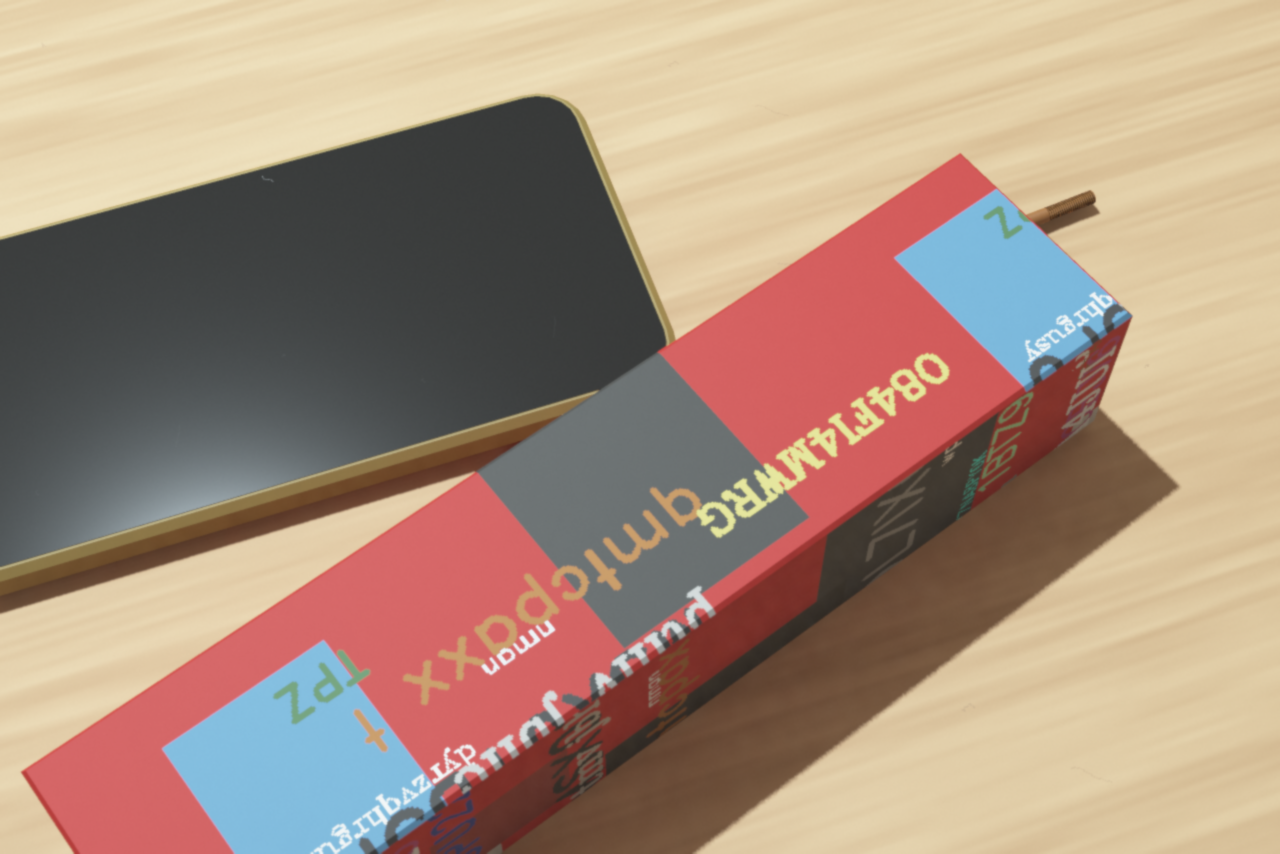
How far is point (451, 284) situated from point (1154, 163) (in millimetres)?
146

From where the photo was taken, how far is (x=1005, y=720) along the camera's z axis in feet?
1.196

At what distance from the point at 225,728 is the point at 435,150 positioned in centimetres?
14.1

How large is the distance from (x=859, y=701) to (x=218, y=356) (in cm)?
13.7

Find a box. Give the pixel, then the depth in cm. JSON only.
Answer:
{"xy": [618, 555], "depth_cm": 33.8}

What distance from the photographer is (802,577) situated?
1.146 feet

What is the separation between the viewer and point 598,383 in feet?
1.279

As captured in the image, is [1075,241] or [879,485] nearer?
[879,485]

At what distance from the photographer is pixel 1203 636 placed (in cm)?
37.3

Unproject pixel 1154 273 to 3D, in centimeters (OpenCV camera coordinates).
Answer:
(10.2, -3.0, 41.2)

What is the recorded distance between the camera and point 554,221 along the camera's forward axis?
1.340ft

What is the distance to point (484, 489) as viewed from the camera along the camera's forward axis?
1.131ft

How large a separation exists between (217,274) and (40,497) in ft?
0.184

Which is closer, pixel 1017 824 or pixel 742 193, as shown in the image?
pixel 1017 824

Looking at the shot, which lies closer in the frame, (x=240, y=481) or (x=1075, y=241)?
(x=240, y=481)

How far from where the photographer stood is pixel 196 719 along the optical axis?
32.5 cm

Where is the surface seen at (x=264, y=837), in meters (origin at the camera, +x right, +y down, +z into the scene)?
(-0.057, 0.062, 0.315)

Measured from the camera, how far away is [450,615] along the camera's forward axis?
0.333 m
